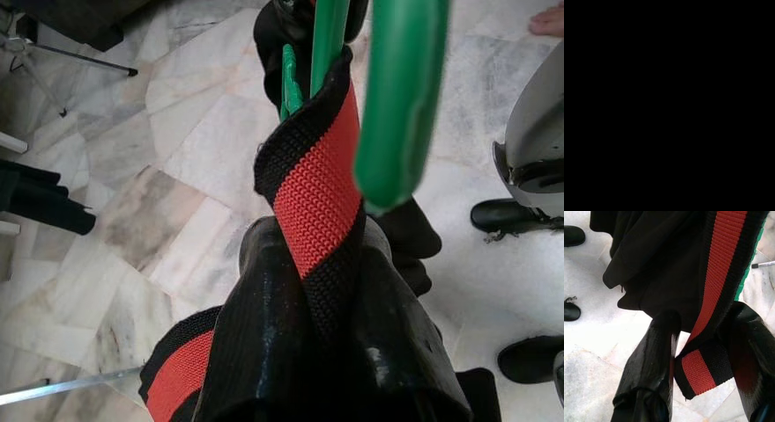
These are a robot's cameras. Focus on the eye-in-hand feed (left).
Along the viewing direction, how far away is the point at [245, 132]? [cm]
107.0 centimetres
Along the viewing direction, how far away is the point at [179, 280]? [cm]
101.3 centimetres
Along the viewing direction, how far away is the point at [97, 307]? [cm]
111.5 centimetres
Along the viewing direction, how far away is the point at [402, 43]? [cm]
6.9 centimetres
